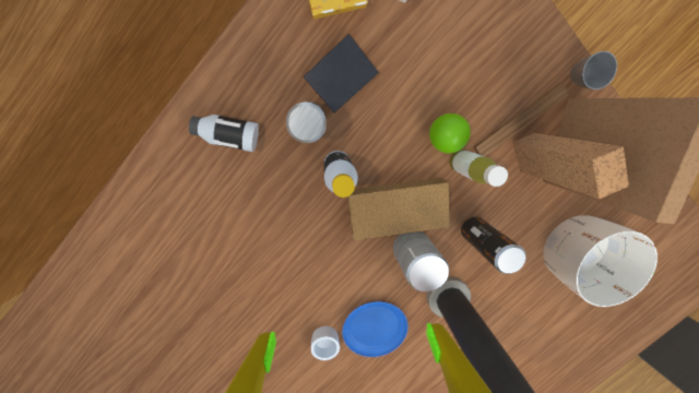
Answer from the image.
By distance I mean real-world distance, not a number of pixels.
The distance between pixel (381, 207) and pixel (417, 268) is 0.119 metres.
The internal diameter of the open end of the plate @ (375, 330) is 0.136 metres.
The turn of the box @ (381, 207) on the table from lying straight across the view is 6°.
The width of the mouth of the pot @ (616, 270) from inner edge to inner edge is 0.151 metres.
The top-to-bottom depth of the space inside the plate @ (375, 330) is 0.012 metres.
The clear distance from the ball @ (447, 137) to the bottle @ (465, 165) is 0.013 metres.
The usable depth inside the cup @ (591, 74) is 0.040 metres.
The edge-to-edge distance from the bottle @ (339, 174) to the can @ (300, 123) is 0.043 metres.
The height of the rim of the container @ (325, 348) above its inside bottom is 0.027 metres.
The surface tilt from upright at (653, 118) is 0°.
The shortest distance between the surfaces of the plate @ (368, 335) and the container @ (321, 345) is 0.010 metres.
